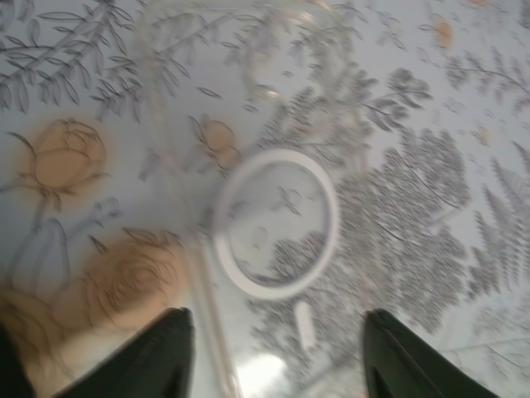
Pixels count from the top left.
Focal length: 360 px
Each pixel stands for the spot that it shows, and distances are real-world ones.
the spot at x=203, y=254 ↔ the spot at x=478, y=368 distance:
20 cm
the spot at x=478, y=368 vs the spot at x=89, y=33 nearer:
The spot at x=89, y=33
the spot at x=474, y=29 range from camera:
20 cm
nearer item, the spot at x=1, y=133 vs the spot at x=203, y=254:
The spot at x=1, y=133
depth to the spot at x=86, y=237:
10 cm
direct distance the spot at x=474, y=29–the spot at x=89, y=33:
21 cm
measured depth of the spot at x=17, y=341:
9 cm
